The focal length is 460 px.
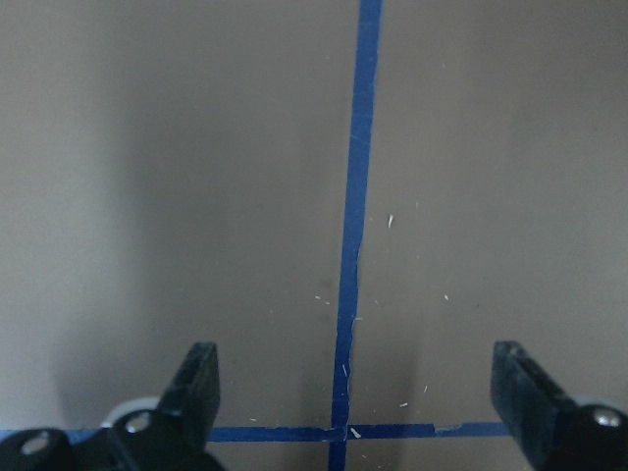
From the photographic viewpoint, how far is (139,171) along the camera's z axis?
0.695 ft

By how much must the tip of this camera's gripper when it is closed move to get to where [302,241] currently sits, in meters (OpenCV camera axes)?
(-0.021, -0.035, 0.067)

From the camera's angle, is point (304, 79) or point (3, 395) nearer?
point (304, 79)

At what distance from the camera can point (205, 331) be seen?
0.776 ft

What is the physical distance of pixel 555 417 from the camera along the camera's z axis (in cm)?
10.4

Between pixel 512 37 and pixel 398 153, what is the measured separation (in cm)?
7.2

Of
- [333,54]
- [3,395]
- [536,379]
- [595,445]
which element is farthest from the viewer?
[3,395]

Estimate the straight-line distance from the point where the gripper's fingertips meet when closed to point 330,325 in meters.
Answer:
0.08

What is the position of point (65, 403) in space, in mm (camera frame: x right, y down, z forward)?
(-136, 90, 243)

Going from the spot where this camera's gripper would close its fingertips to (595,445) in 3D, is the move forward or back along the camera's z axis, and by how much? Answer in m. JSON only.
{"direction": "back", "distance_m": 0.073}

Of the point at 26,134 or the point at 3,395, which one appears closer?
the point at 26,134

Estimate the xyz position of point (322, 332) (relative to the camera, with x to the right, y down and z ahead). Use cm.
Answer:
(0.0, 5.1, 24.1)

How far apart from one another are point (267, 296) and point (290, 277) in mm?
16

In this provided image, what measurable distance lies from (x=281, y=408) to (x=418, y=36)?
0.20 metres

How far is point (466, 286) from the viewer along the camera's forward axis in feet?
0.79

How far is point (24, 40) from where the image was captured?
19.3 centimetres

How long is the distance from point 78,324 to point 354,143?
16.4 cm

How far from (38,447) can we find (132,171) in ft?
0.47

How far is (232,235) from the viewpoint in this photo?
0.733 feet

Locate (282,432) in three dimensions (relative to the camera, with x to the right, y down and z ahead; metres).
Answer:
(-0.022, 0.111, 0.256)

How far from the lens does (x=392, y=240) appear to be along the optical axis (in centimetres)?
23.0

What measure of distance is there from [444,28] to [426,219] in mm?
87

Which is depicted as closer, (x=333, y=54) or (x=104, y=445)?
(x=104, y=445)

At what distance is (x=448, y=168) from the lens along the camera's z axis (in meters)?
0.22

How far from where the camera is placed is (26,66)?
0.643 feet

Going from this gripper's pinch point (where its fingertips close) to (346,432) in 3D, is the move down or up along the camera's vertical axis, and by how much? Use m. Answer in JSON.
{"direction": "down", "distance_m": 0.073}

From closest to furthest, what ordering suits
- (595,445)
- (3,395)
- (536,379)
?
1. (595,445)
2. (536,379)
3. (3,395)
